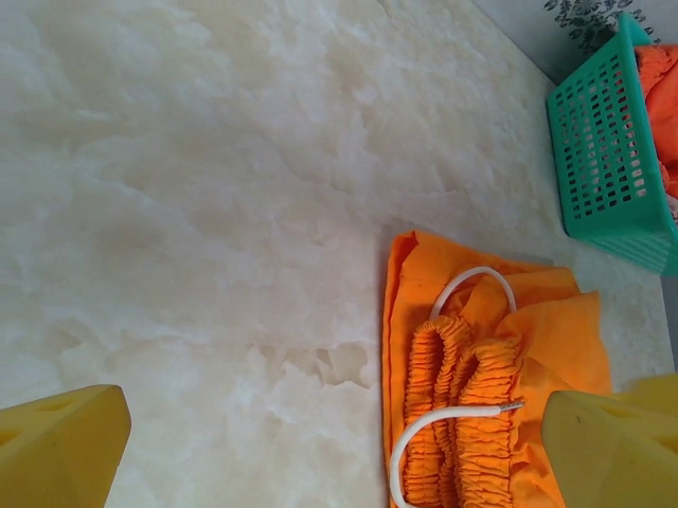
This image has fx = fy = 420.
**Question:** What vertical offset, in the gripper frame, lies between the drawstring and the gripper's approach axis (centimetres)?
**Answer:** down by 12.4 cm

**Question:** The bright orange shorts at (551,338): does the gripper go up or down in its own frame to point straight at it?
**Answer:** down

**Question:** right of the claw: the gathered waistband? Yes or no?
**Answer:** yes

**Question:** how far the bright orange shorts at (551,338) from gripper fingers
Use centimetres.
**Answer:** approx. 25.2 cm

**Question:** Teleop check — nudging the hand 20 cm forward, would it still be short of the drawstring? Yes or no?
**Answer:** no

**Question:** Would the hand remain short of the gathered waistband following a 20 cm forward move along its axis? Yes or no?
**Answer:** no

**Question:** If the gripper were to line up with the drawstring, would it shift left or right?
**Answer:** right

